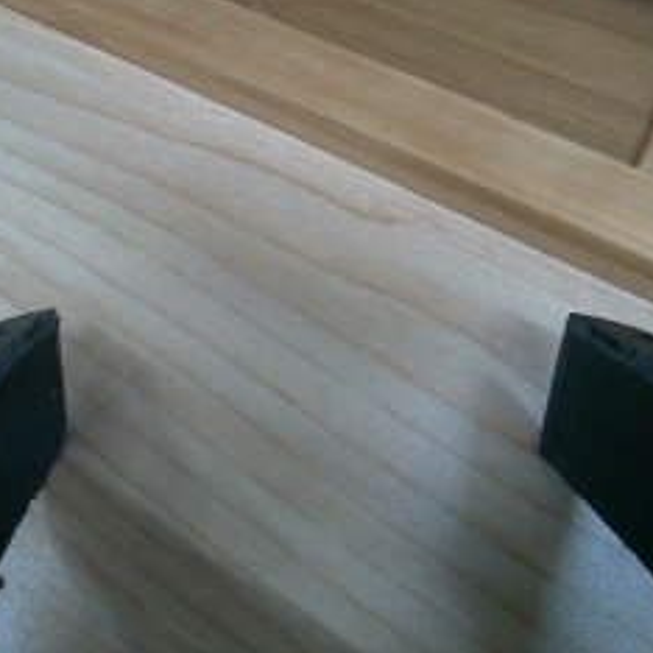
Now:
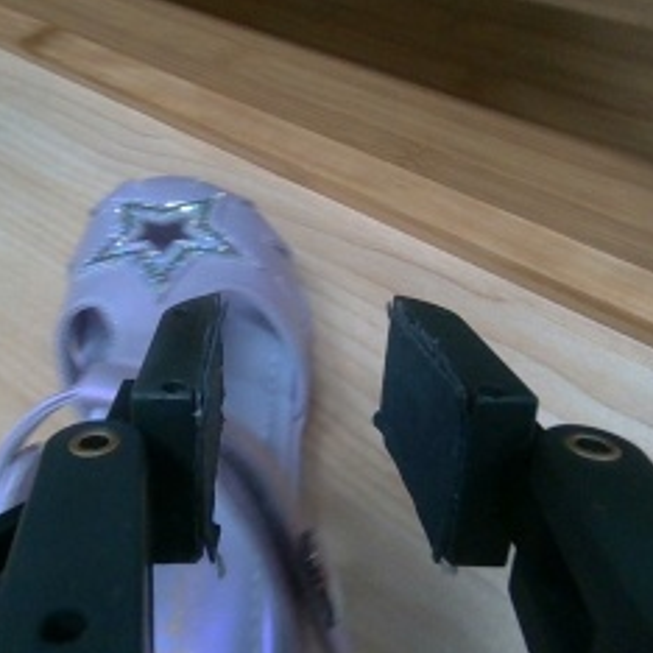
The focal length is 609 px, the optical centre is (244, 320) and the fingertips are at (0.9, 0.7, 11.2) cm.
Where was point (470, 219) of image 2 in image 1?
[343, 84]
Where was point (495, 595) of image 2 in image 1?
out of view
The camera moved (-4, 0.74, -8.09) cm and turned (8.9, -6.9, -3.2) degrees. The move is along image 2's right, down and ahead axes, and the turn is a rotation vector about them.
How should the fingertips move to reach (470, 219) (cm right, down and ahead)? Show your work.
In image 1: (343, 84)
Lens distortion: small
With the camera's turn undone = (343, 84) rotated by (-8.9, 6.9, 3.2) degrees = (424, 190)
Parallax in x = 424 - 470 = -46 px
Pixels from centre = 424 - 244 = 180 px
Depth = (focal length * move right - pixels from centre * move ahead) / parallax = (609 * (-4) - 180 * (-8.09)) / (-46) = (-2436 - (-1456.2)) / (-46) = -979.8 / (-46) = 21.3 cm
Right of the camera = (x - centre x) * depth / focal length = (470 - 244) * 21.3 / 609 = 7.9 cm
Down from the camera = (y - centre y) * depth / focal length = (219 - 320) * 21.3 / 609 = -3.5 cm
From the fingertips = (right, down, depth) - fingertips = (7.9, -3.5, 21.3) - (0.9, 0.7, 11.2) = (7.0, -4.2, 10.1) cm
If I closed now, would that point be between the fingertips? no
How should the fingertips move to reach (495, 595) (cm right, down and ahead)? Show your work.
In image 1: out of view, so can't triangulate
Depth: about 14.8 cm
Right of the camera: about 6.2 cm
Down from the camera: about 6.8 cm
From the fingertips = (right, down, depth) - fingertips = (6.2, 6.8, 14.8) - (0.9, 0.7, 11.2) = (5.3, 6.1, 3.6) cm
If I closed now, would that point be between the fingertips? no
